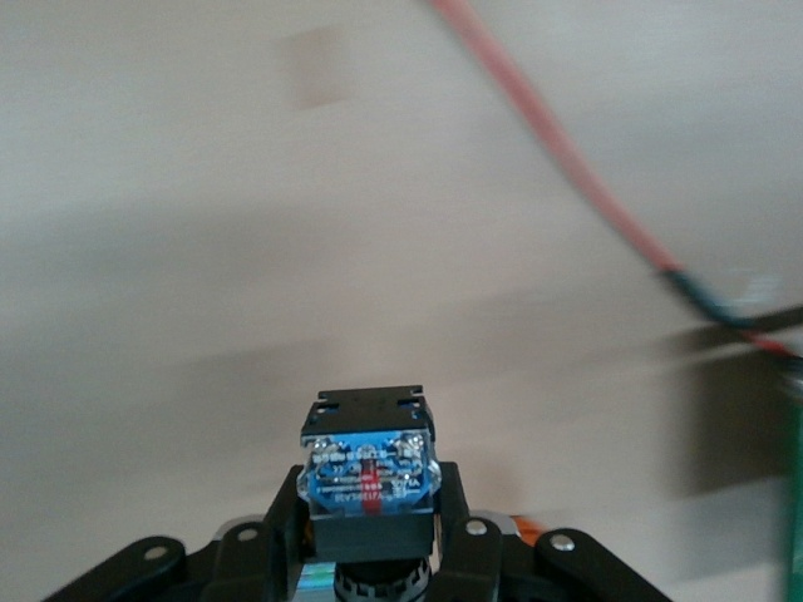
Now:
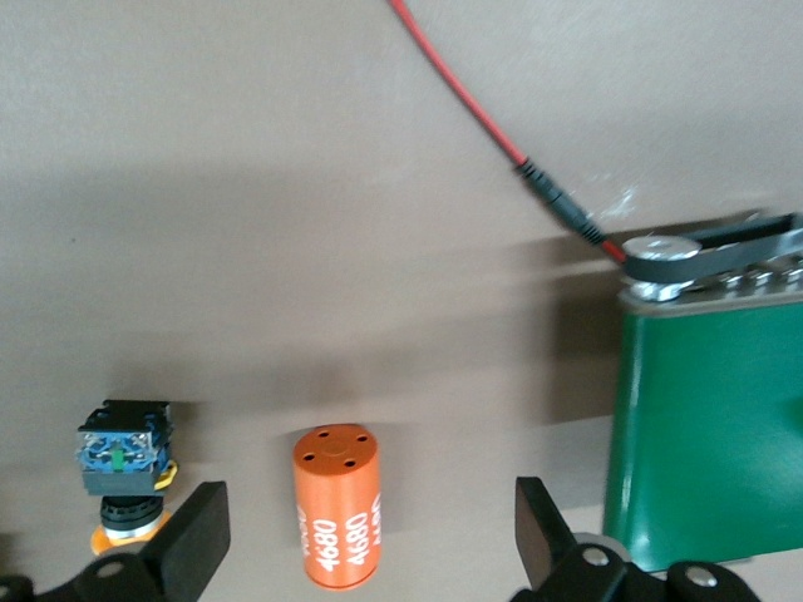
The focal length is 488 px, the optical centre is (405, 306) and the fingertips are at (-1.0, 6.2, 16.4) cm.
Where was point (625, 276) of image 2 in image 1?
[783, 371]
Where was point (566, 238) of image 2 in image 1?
[705, 328]
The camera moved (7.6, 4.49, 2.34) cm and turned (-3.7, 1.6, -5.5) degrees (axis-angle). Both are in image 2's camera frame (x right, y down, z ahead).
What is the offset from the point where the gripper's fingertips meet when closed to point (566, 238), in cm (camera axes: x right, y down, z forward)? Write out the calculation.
Same point in image 1: (705, 328)
Lens distortion: small
Corrected for the turn = (705, 328) rotated by (3.7, -1.6, 5.5) degrees = (684, 324)
Disparity in x = 684 − 566 = 118 px
Pixels from centre = 684 − 405 = 279 px
Depth = (focal length × move right − pixels from centre × move ahead) / disparity = (488 × 7.6 − 279 × 2.34) / 118 = (3708.8 − 652.86) / 118 = 3055.94 / 118 = 25.9 cm
Right of the camera = (x − centre x) × depth / focal length = (566 − 405) × 25.9 / 488 = 8.5 cm
Down from the camera = (y − centre y) × depth / focal length = (238 − 306) × 25.9 / 488 = -3.6 cm
Offset = (right, down, depth) − fingertips = (8.5, -3.6, 25.9) − (-1.0, 6.2, 16.4) = (9.5, -9.8, 9.5) cm
Between the fingers? no
